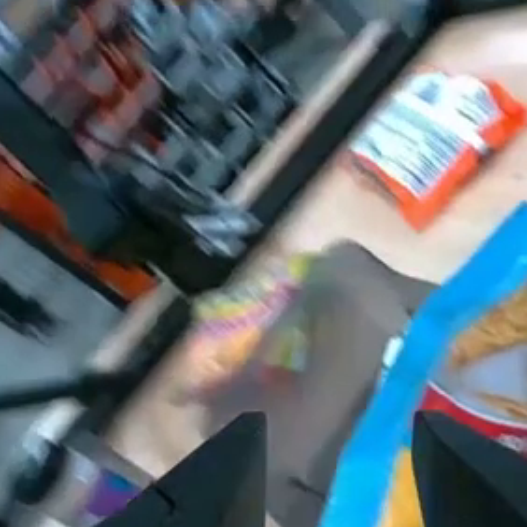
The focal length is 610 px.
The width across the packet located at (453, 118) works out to 0.106 m.
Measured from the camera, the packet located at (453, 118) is 0.449 m away.
